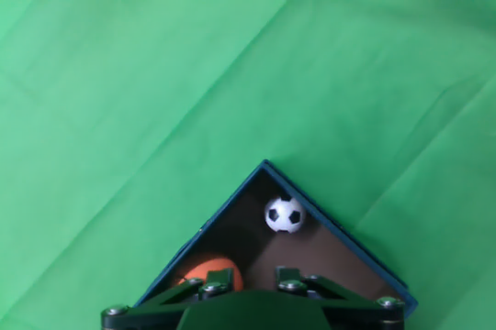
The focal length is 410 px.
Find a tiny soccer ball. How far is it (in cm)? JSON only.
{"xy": [285, 210], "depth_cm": 33.1}
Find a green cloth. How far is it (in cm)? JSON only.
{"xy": [135, 97], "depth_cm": 38.4}
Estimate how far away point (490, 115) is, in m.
0.361
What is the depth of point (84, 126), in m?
0.387
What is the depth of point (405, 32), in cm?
36.9
